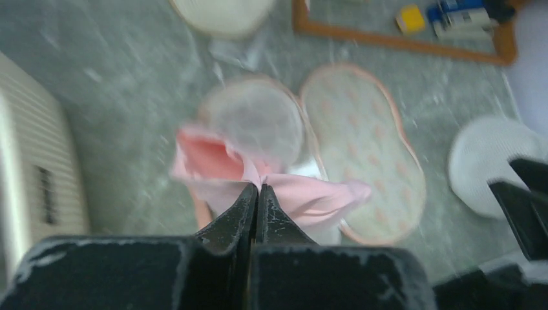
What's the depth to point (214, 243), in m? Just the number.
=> 0.073
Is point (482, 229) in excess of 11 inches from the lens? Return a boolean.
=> True
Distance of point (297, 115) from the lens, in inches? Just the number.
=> 17.1
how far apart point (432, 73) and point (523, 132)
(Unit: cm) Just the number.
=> 18.4
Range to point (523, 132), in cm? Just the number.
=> 46.9
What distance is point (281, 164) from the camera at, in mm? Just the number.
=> 428
